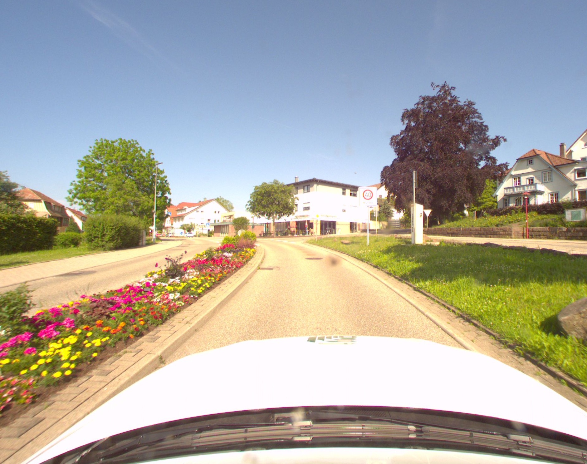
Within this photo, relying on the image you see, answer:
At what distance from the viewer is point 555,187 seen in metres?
34.1

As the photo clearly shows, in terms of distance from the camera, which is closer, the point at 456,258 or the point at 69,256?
the point at 456,258

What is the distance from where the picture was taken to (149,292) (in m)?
5.73

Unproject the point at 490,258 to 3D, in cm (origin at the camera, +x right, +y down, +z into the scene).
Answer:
(507, 68, 725)

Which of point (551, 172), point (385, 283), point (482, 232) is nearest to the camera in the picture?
point (385, 283)

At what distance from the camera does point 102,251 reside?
19.2 meters

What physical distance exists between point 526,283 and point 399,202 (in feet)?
98.0

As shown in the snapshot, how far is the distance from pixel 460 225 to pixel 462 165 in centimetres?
827

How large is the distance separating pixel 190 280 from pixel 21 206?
3544 centimetres

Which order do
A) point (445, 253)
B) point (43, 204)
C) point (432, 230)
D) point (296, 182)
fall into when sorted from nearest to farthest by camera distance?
point (445, 253) < point (432, 230) < point (296, 182) < point (43, 204)

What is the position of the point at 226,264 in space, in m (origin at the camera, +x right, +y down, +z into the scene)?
(-2.07, 1.02, 10.07)

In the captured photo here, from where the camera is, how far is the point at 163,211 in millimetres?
37150

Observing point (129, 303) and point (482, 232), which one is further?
point (482, 232)

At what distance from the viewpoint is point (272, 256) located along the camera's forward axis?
15196 mm

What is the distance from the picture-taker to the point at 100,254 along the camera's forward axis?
1776cm

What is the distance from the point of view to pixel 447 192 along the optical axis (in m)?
30.9

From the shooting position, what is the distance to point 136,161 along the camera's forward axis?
1317 inches

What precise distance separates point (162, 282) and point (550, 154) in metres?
48.7

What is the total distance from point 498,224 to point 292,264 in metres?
22.3

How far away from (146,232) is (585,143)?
206ft

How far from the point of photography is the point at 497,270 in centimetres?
606

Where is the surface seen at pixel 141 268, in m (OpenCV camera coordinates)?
(-5.64, 1.35, 12.27)

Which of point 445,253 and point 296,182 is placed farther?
point 296,182
